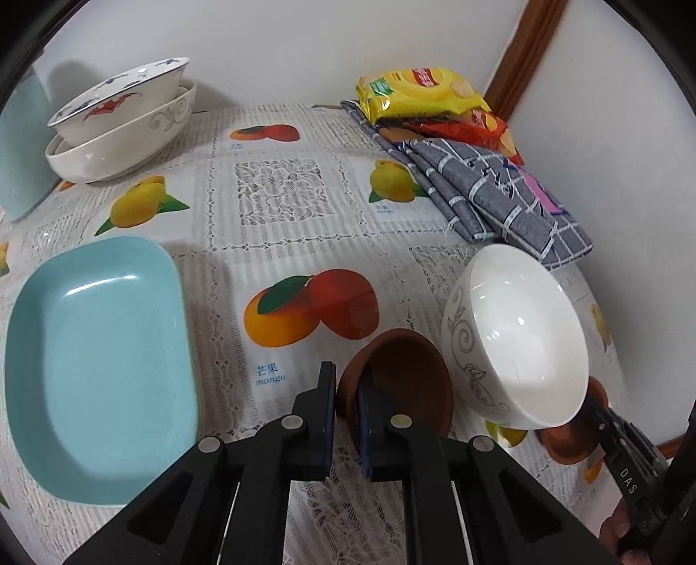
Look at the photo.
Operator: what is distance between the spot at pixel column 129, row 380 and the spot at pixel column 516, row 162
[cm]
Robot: 52.1 cm
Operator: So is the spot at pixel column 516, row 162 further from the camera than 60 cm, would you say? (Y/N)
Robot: N
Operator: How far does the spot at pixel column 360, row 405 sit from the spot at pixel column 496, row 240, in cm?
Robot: 23.0 cm
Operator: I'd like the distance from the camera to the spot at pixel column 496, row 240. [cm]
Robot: 23.3 cm
